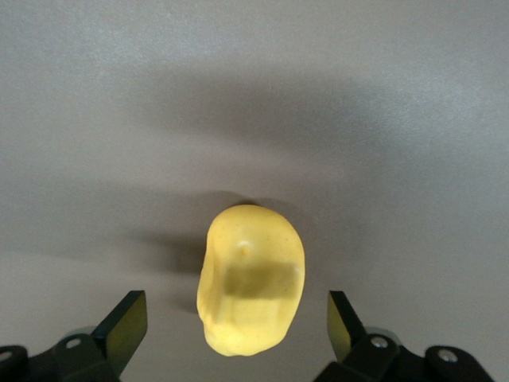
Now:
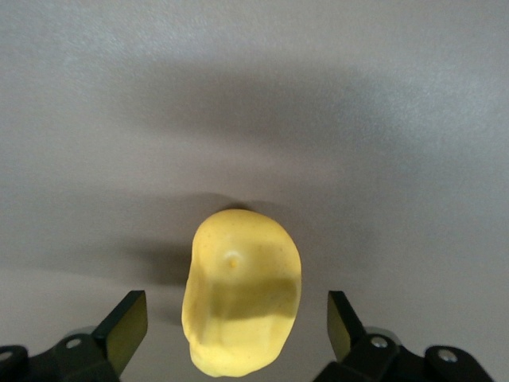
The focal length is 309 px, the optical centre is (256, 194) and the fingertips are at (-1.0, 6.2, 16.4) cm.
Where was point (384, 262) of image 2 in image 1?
[381, 254]
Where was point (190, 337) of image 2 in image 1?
[205, 317]
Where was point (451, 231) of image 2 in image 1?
[442, 225]
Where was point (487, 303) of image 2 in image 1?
[478, 294]
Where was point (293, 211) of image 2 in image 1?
[297, 207]
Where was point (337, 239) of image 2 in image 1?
[337, 233]
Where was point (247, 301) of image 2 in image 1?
[257, 284]
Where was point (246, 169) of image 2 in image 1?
[255, 169]
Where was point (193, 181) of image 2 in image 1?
[207, 180]
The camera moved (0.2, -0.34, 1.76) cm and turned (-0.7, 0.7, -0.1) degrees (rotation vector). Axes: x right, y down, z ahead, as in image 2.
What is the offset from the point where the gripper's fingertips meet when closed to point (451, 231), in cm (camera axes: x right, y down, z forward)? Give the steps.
Match in image 1: (442, 225)
Lens distortion: small
Without the rotation = (442, 225) rotated by (0.7, -0.7, 0.1) degrees = (437, 221)
Parallax in x = 437 - 451 = -14 px
Pixels from centre = 437 - 256 = 181 px
Depth = (focal length · move right - pixels from centre · move ahead) / parallax = (309 · 0.2 - 181 · 1.76) / (-14) = (61.8 - 318.56) / (-14) = -256.76 / (-14) = 18.3 cm
Right of the camera = (x - centre x) · depth / focal length = (451 - 256) · 18.3 / 309 = 11.5 cm
Down from the camera = (y - centre y) · depth / focal length = (231 - 194) · 18.3 / 309 = 2.2 cm
From the fingertips = (right, down, depth) - fingertips = (11.5, 2.2, 18.3) - (-1.0, 6.2, 16.4) = (12.5, -4.0, 1.9) cm
Between the fingers? no
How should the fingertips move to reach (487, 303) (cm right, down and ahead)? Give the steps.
Match in image 1: (478, 294)
Lens distortion: small
Without the rotation = (478, 294) rotated by (0.7, -0.7, 0.1) degrees = (471, 289)
Parallax in x = 471 - 487 = -16 px
Pixels from centre = 471 - 256 = 215 px
Depth = (focal length · move right - pixels from centre · move ahead) / parallax = (309 · 0.2 - 215 · 1.76) / (-16) = (61.8 - 378.4) / (-16) = -316.6 / (-16) = 19.8 cm
Right of the camera ≈ 14.9 cm
Down from the camera ≈ 7.1 cm
From the fingertips = (right, down, depth) - fingertips = (14.9, 7.1, 19.8) - (-1.0, 6.2, 16.4) = (15.9, 0.9, 3.4) cm
Between the fingers? no
